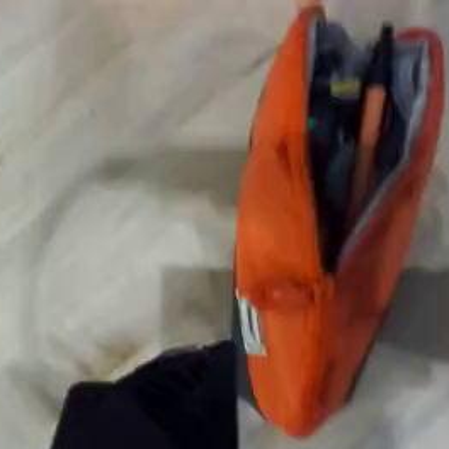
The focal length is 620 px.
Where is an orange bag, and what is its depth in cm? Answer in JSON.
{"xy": [323, 255], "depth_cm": 29.8}
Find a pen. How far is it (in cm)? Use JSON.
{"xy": [371, 126], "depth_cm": 33.6}
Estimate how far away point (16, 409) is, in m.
0.393
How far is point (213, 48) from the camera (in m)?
0.376
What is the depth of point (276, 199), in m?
0.309
